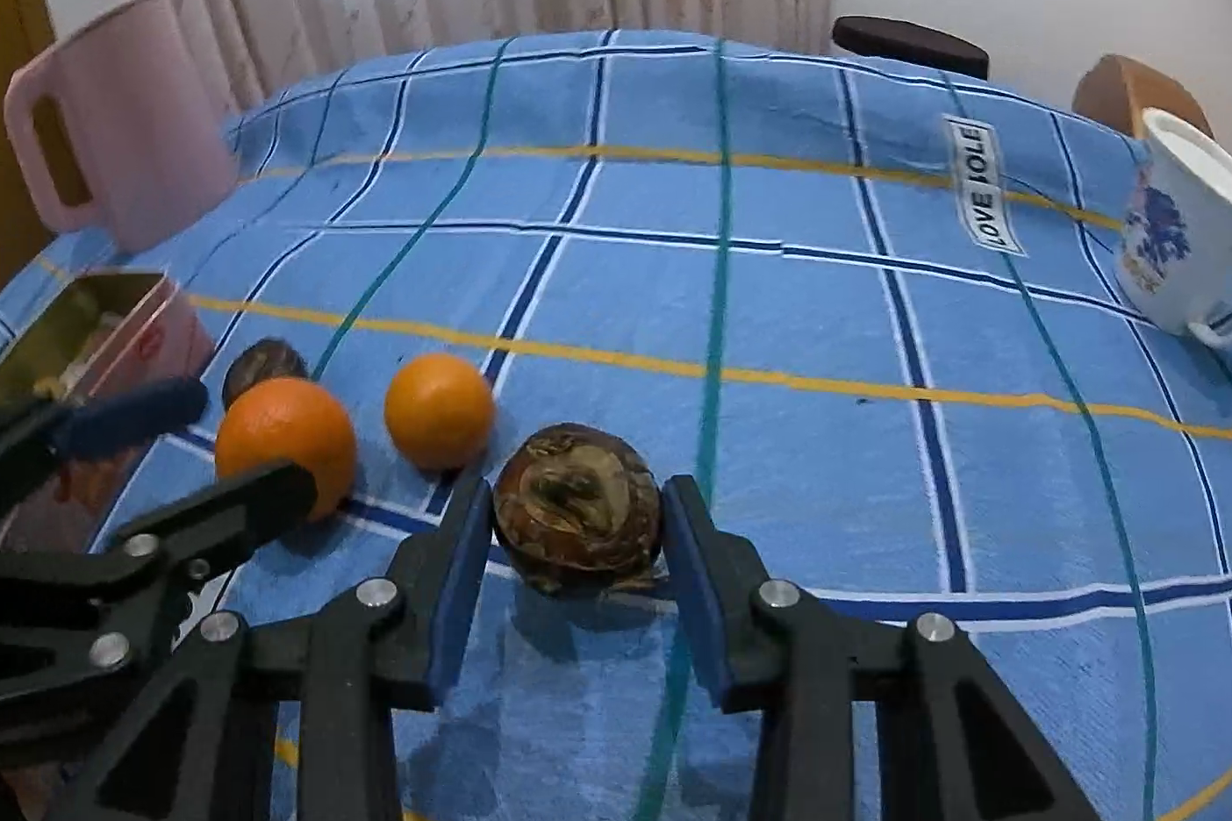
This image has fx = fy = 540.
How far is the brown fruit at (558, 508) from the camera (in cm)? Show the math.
Physical size: about 3.6 cm
Edge pixels: (494, 514), (661, 501)
Size in pixels = sqrt((661 - 494)^2 + (514 - 501)^2) = 168 px
Distance from the camera = focal length * physical size / size in pixels = 540 * 3.6 / 168 = 11.6 cm
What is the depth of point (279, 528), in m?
0.109
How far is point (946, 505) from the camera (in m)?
0.125
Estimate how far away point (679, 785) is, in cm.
8.9
